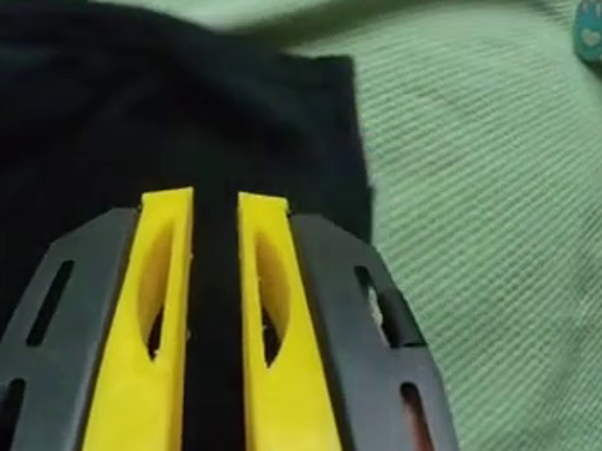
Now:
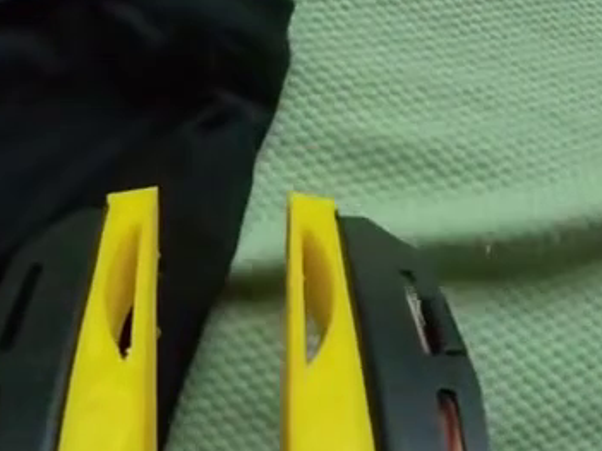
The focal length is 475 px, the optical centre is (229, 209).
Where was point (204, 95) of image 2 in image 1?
out of view
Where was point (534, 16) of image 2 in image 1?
out of view
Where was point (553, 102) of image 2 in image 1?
out of view
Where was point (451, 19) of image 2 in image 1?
out of view
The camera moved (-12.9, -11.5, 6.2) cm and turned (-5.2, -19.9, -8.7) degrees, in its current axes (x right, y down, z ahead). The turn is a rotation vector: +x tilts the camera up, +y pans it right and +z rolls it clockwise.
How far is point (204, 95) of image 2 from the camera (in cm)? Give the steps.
Match in image 1: out of view, so can't triangulate
Estimated depth: about 21.9 cm
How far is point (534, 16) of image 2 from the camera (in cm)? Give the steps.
Match in image 1: out of view, so can't triangulate
Estimated depth: about 22.9 cm
